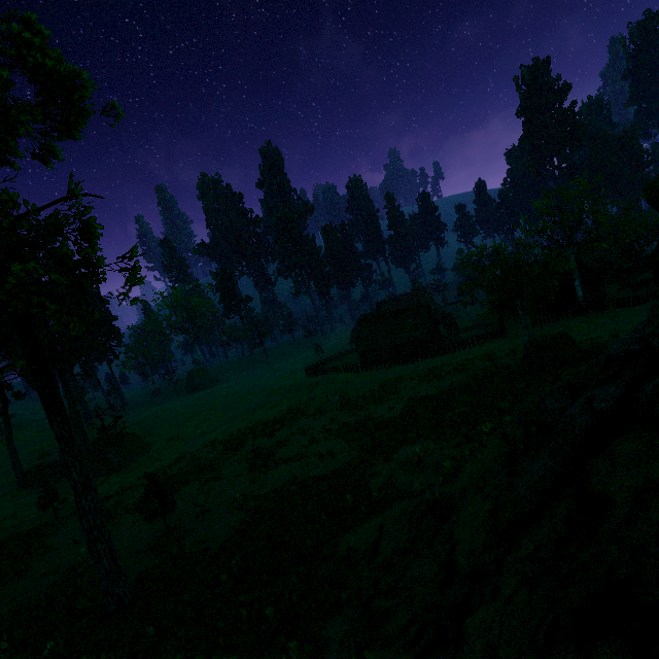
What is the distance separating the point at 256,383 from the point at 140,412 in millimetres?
26519

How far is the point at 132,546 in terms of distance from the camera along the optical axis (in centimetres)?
1830

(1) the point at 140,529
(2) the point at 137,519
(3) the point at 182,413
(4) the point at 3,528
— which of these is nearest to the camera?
(1) the point at 140,529

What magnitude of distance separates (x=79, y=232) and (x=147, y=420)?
5426 cm

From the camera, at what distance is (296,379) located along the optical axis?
2030 inches

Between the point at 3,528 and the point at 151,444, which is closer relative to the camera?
the point at 3,528

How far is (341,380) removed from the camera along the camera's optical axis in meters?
41.7

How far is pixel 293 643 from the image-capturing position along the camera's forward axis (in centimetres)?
655

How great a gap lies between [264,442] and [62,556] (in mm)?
15114

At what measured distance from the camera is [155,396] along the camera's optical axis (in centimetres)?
7656

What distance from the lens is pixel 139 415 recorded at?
66.3m

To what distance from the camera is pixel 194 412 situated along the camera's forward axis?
175 ft

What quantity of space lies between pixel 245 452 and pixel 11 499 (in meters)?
28.8

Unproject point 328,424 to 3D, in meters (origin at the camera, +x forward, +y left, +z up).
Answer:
(30.48, 0.05, -8.81)

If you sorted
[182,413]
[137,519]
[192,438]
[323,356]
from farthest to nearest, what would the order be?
[323,356] > [182,413] > [192,438] > [137,519]

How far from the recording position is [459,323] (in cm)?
6481

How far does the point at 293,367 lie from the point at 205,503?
48949 millimetres

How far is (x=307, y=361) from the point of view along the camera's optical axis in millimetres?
71188

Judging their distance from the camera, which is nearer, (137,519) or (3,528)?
(137,519)

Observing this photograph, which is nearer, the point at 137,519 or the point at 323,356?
the point at 137,519

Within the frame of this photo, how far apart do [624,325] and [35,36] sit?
44.7 metres

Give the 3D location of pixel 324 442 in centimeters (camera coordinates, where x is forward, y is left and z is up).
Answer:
(2558, 36, -875)

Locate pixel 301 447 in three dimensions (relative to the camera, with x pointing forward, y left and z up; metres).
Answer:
(26.11, 2.24, -9.34)
